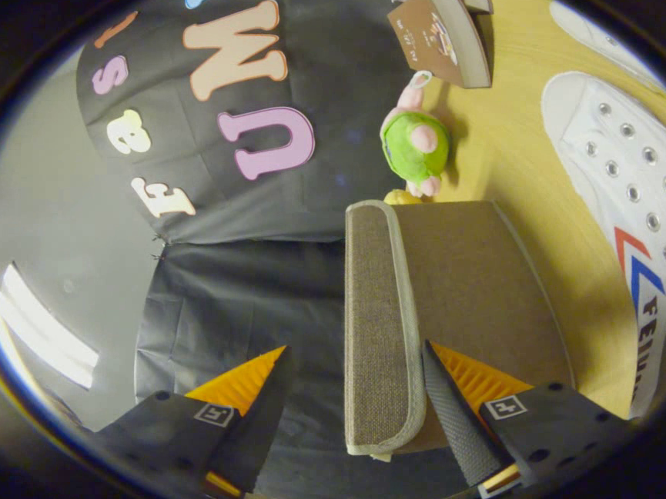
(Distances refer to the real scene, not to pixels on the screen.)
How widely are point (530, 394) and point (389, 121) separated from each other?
0.433 metres

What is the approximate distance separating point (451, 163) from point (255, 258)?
3.146 feet

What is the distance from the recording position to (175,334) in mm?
946

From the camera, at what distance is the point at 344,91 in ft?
1.997

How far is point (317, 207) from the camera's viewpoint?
3.387 ft

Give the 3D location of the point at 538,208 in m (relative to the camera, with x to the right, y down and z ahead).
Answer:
(0.198, -0.047, 0.183)

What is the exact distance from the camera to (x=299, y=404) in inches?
28.02

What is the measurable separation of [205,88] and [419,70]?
0.650m

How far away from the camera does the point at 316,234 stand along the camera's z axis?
1.168m

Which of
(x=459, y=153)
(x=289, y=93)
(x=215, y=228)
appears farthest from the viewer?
(x=215, y=228)

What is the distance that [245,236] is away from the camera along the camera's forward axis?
1.236 m

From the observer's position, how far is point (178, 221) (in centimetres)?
118.0

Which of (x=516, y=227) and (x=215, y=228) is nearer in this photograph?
(x=516, y=227)

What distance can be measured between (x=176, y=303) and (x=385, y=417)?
49.37 inches

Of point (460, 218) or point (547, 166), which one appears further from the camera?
point (460, 218)

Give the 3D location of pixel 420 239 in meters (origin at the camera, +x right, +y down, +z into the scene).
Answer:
(0.080, -0.011, 0.223)

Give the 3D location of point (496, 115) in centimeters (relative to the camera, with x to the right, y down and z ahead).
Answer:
(18.5, -18.3, 20.9)

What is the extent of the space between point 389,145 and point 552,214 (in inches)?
11.18

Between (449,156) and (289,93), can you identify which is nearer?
(449,156)

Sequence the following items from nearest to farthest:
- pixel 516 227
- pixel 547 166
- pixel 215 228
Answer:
1. pixel 547 166
2. pixel 516 227
3. pixel 215 228

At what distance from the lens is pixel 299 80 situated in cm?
57.7

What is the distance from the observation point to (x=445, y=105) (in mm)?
335

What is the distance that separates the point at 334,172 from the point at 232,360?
0.909 meters
